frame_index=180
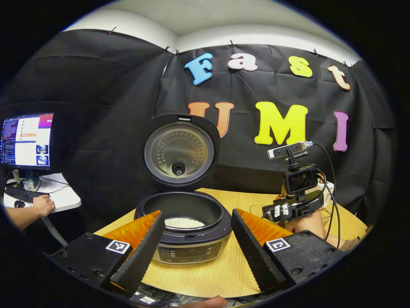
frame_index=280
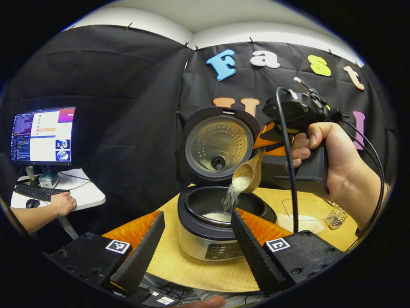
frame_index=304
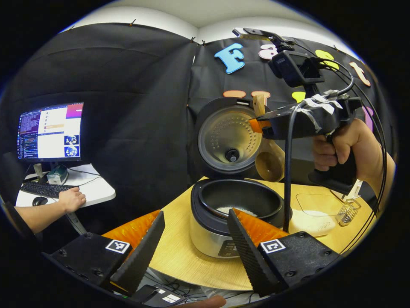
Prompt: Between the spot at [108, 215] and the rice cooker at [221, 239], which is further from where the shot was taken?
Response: Between the rice cooker at [221, 239] and the spot at [108, 215], the one lying at greater depth is the spot at [108, 215].

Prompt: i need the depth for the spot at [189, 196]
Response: From the lens, the spot at [189, 196] is about 20.5 inches away.

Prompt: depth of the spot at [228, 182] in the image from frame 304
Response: The spot at [228, 182] in the image from frame 304 appears at a camera distance of 14.0 inches.

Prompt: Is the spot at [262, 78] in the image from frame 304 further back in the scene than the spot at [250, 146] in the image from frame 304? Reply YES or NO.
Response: YES

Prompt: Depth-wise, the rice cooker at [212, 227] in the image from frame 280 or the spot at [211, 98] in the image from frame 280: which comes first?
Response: Looking at the rice cooker at [212, 227] in the image from frame 280 and the spot at [211, 98] in the image from frame 280, what sits nearer the lens is the rice cooker at [212, 227] in the image from frame 280.

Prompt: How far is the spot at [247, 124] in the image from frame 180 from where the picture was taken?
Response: Measured from the camera, the spot at [247, 124] in the image from frame 180 is 29.8 inches away.

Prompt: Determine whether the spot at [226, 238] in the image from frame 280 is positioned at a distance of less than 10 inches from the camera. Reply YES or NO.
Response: YES

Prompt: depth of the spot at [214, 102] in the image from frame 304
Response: The range from the camera to the spot at [214, 102] in the image from frame 304 is 11.3 inches.

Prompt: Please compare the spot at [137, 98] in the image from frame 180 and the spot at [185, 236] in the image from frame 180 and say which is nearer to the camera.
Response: Of the spot at [137, 98] in the image from frame 180 and the spot at [185, 236] in the image from frame 180, the camera is closer to the spot at [185, 236] in the image from frame 180.

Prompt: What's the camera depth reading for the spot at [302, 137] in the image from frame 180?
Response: The camera's distance to the spot at [302, 137] in the image from frame 180 comes out to 25.1 inches.

